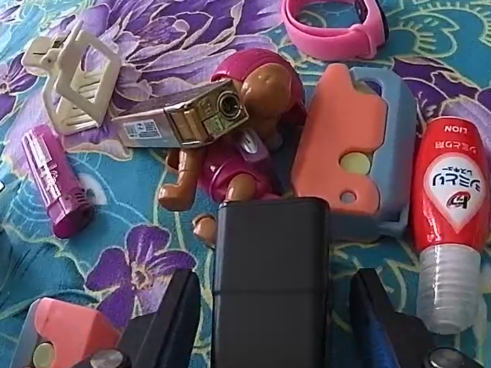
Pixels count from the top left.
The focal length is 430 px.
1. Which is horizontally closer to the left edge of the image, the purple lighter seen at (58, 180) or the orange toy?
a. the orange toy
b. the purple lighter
b.
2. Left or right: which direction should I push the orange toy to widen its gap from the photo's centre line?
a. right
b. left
a.
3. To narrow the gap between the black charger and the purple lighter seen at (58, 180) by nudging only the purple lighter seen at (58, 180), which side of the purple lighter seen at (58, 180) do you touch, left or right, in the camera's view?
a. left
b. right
a.
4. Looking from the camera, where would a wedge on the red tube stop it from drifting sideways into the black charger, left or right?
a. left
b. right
a.
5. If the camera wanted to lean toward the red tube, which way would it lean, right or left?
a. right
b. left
a.
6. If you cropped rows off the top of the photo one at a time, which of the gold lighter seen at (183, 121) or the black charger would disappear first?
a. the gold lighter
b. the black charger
a.
